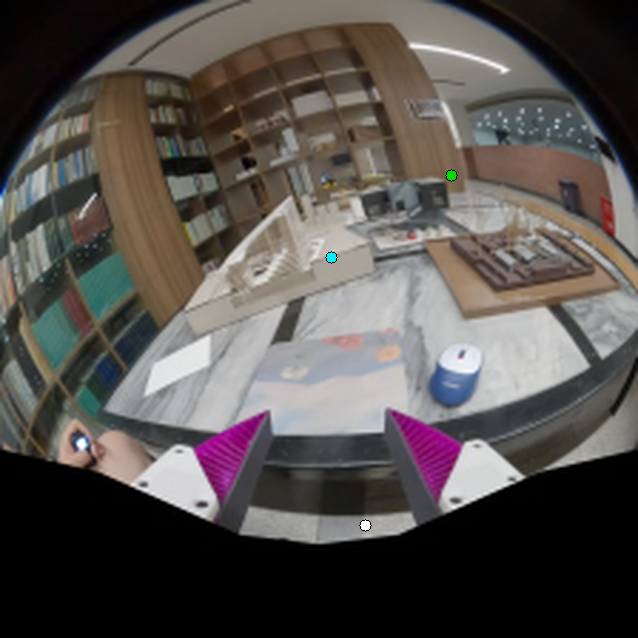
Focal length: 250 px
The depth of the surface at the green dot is 224.8cm.
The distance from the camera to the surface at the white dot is 47.0cm.
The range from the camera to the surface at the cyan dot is 62.7cm.
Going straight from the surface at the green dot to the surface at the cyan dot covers 268.9cm.
